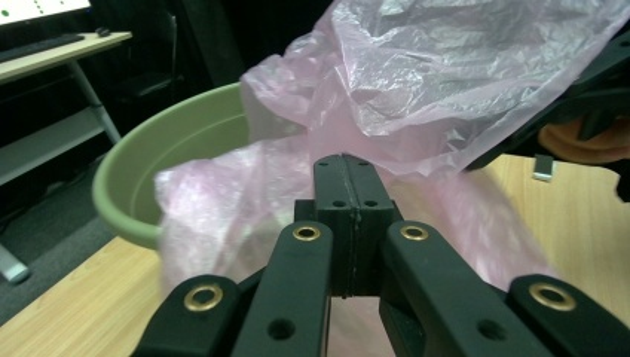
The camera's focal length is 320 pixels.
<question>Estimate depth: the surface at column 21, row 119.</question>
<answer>About 1601 millimeters.</answer>
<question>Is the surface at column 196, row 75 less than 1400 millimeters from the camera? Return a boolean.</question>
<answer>False</answer>
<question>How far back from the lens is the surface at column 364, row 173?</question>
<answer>It's about 102 millimeters away.</answer>
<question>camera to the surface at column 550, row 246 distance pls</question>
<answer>About 347 millimeters from the camera.</answer>
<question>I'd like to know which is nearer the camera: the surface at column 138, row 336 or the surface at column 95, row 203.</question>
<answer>The surface at column 95, row 203 is the nearer one.</answer>
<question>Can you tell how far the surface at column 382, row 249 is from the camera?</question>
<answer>About 82 millimeters.</answer>
